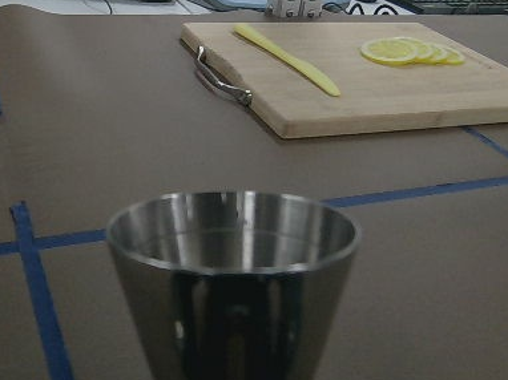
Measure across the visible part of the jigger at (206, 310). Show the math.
Actual span ~ 6.1 cm
Endpoints: (129, 310), (335, 310)
Span in the image = 335 - 129 = 206 px
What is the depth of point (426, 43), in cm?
67.5
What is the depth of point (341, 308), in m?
0.324
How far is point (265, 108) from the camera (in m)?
0.516
